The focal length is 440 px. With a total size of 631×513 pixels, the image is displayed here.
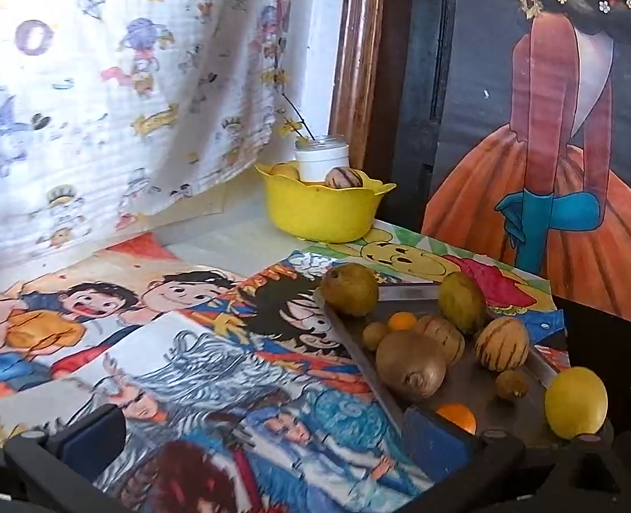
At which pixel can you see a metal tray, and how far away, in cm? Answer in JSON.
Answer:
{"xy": [475, 382], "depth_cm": 35.5}

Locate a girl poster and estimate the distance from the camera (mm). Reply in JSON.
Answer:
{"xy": [558, 120], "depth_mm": 815}

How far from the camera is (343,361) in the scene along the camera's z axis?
0.367 meters

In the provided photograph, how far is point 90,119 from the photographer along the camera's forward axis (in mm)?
345

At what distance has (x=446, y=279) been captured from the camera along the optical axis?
0.459 metres

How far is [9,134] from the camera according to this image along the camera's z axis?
275 millimetres

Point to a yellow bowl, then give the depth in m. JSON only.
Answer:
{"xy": [321, 207], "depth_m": 0.614}

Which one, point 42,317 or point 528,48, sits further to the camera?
point 528,48

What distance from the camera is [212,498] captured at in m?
0.191

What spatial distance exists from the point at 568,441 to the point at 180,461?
0.288 meters

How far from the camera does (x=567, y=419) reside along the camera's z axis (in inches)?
10.76

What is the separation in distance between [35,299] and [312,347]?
27.1 cm

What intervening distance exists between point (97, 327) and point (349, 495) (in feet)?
0.836

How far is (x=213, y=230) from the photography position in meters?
0.644

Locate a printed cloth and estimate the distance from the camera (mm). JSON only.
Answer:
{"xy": [27, 73], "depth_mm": 273}

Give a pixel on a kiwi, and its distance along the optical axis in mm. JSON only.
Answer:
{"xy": [412, 366], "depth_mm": 300}

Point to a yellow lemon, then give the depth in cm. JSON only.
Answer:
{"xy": [575, 404], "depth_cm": 27.2}

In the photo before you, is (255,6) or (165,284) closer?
(165,284)

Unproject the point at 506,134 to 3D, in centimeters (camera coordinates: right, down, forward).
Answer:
(42.4, -27.6, 86.9)

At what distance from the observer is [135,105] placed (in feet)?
1.280

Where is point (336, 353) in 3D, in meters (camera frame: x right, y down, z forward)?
(0.020, 0.085, 0.376)

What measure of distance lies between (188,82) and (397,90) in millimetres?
601
